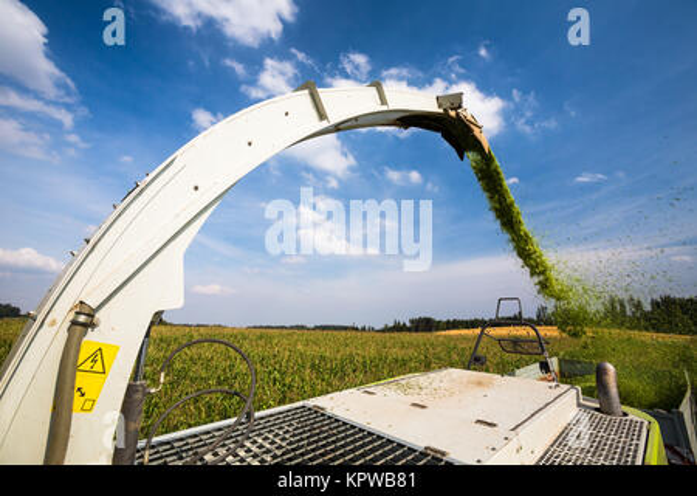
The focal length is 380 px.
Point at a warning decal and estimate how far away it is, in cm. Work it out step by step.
Location: (92, 374)
Opposite edges: (79, 413), (101, 343)
Size in the image = sqrt((101 - 79)^2 + (413 - 343)^2) = 73 px
Real size: about 18.0 cm
Distance = focal length * real size / size in the image = 380 * 18.0 / 73 = 93.7 cm
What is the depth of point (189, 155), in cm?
108.6
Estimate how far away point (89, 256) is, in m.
0.972
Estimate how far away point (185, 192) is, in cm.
106.3
